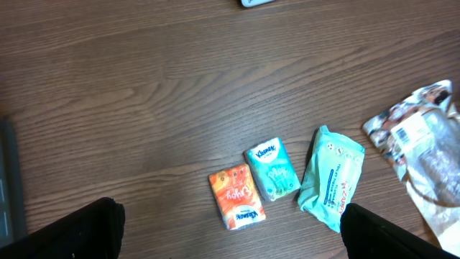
> Estimate the left/right move needed to align the gripper with the teal wipes pack at 333,172. Give it in meters. Answer in JSON. Use signs: + is right.
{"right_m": 0.138}
> what's the side-to-side gap from the fingers to the teal tissue pack at 267,157
Give it in meters. Answer in JSON. Count right as positive.
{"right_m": 0.047}
> remaining TCP advance to the teal tissue pack at 267,157? Give it in meters. Answer in JSON.
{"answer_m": 0.185}
> How far in front of the tool tip does the orange tissue pack at 232,182 sit along the gripper's axis, ignoring sideways offset? Give it in meters. Answer in JSON.
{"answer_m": 0.163}
> How much farther forward along the gripper's pointing direction is the teal wipes pack at 333,172 than the fingertips? Give it in meters. Answer in JSON.
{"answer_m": 0.187}
